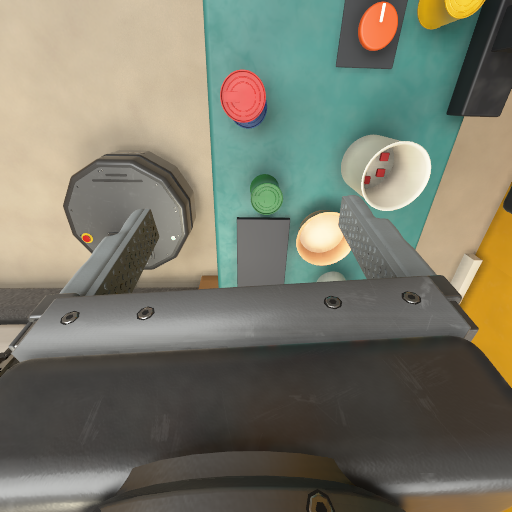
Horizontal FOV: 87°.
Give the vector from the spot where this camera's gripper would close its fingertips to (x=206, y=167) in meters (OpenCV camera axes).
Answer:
(-0.235, -0.407, 1.147)

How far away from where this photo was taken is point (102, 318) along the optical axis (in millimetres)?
72

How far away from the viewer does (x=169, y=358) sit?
0.061 metres

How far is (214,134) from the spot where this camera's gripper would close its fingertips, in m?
0.470

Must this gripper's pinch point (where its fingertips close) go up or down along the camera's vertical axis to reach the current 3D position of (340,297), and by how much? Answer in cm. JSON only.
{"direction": "down", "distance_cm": 3.5}

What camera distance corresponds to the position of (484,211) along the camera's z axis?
1.486 meters

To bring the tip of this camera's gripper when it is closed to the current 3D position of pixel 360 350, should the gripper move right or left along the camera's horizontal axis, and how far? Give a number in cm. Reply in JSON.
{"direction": "right", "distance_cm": 2.8}

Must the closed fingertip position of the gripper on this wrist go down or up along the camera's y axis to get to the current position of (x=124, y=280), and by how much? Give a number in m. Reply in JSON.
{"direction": "down", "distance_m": 0.035}

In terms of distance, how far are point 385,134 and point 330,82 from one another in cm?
16.2

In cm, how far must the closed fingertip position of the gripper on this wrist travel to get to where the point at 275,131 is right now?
47.0

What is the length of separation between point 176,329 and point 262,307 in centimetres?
2.3

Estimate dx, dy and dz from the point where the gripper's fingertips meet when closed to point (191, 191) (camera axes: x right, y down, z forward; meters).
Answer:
(-0.306, -0.288, 1.137)

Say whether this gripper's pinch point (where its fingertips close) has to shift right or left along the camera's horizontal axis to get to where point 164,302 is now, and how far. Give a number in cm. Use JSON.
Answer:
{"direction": "left", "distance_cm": 2.0}

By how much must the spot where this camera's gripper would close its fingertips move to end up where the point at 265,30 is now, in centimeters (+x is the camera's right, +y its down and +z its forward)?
(2.2, -38.0, 31.9)

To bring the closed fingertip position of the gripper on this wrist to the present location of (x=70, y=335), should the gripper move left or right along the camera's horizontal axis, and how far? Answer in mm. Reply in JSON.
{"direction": "left", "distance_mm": 42}

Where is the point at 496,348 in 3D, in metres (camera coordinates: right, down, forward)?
(1.330, 0.511, 1.488)

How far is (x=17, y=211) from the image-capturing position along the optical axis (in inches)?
54.38

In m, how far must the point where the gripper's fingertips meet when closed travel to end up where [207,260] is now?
1.438

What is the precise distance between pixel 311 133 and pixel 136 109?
0.959 m

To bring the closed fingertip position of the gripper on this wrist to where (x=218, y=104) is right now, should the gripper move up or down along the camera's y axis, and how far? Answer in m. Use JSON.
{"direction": "up", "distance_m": 0.278}
